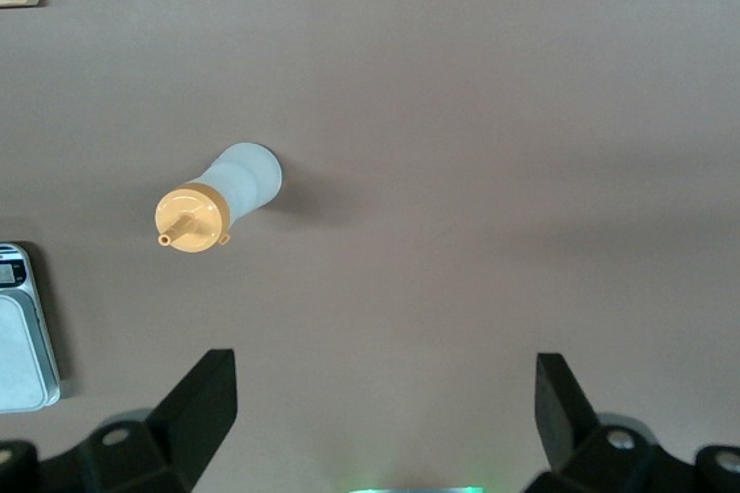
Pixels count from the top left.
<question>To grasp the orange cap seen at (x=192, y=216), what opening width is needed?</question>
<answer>2.2 in</answer>
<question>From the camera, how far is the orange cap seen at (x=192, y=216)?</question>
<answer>15.7 in</answer>
